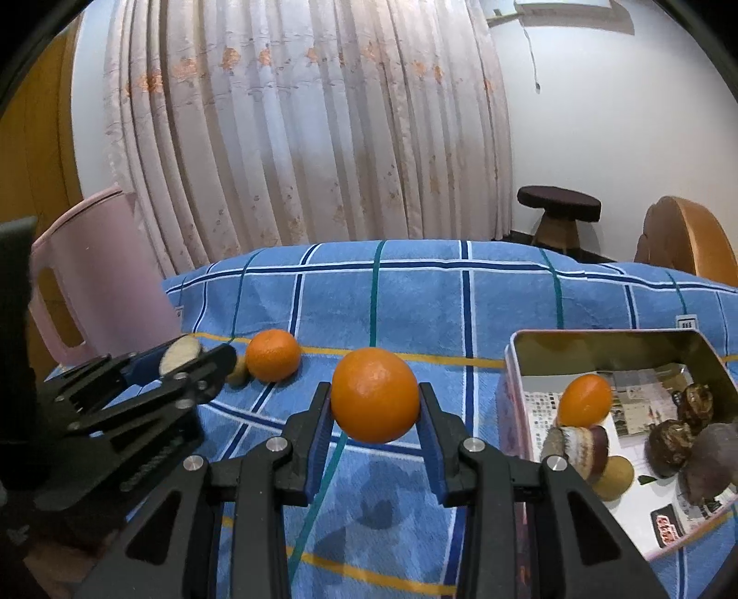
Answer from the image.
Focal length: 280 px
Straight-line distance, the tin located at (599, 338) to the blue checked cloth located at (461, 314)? 11.2 cm
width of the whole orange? 3.3 cm
